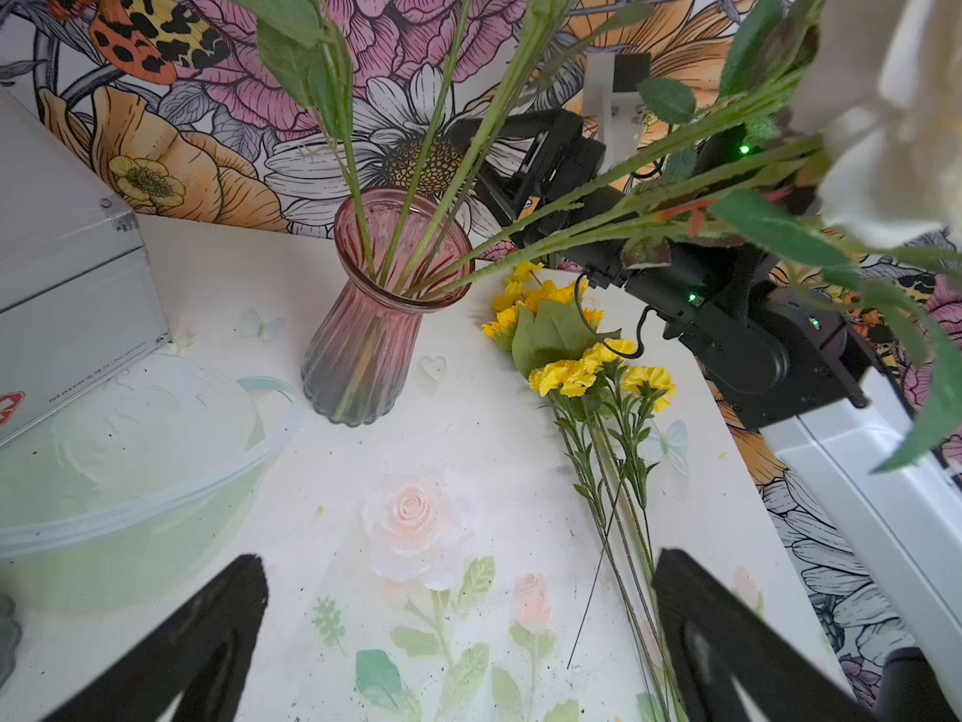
Gripper needs to go left or right to reach the vase at 358,354?
left
On which side, left or right, of the fingers is the metal box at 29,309?
left
After a 340 millimeters push forward along its pointing axis, is the end effector still shy of the vase at 358,354? Return a boolean.
false
Forward distance along the approach axis, fingertips to the metal box? In mm, please.
171 millimeters
